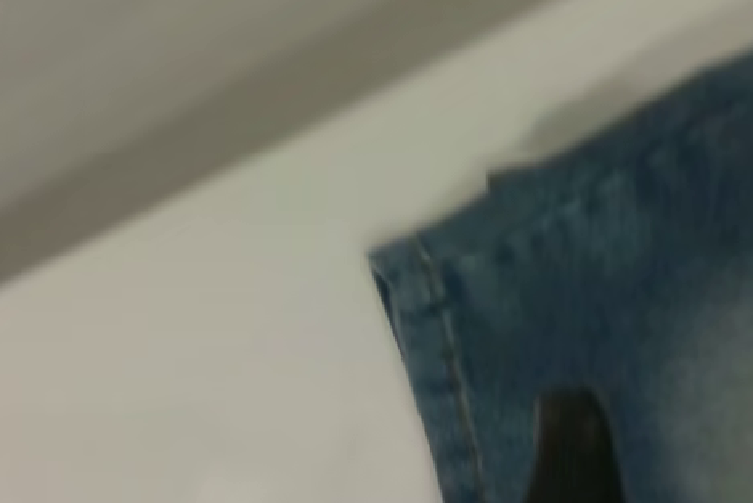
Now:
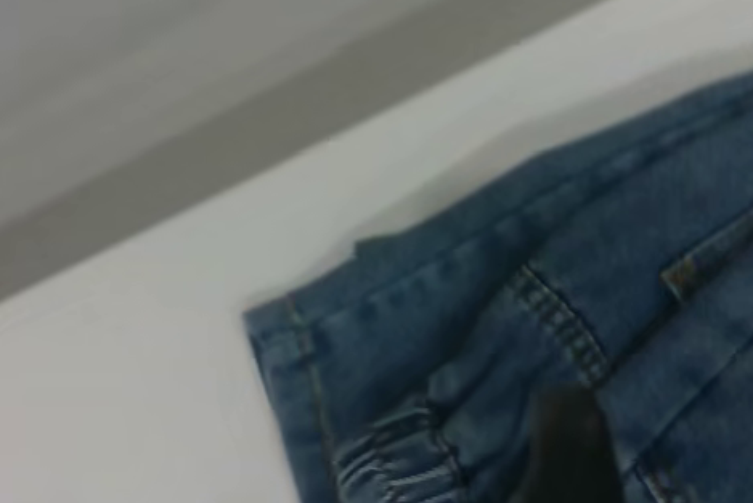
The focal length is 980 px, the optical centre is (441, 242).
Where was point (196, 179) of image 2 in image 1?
[317, 105]
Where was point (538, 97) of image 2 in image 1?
[704, 4]
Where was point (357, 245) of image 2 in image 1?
[490, 176]
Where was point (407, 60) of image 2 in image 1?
out of view
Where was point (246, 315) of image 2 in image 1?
[371, 254]
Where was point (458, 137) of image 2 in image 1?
[608, 53]
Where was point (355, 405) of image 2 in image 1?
[491, 355]
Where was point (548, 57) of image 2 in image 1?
out of view
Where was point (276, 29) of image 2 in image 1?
out of view
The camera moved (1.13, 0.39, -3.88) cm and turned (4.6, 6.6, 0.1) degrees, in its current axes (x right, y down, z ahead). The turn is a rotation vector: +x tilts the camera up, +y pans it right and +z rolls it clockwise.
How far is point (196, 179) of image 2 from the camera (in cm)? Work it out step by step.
In image 1: (317, 105)
Lens distortion: small
Corrected for the turn = (317, 105) rotated by (-4.6, -6.6, -0.1) degrees = (201, 183)
Disparity in x = 201 − 196 = 5 px, too small to triangulate
Depth ≈ 39.9 cm
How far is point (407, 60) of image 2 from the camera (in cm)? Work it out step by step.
In image 1: out of view, so can't triangulate
Depth ≈ 39.7 cm
